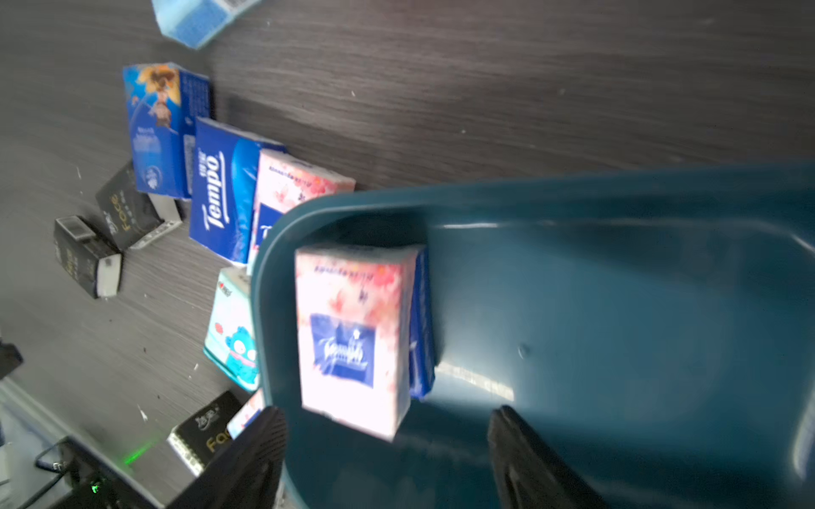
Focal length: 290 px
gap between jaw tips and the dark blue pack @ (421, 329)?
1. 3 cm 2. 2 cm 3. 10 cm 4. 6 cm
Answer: 4
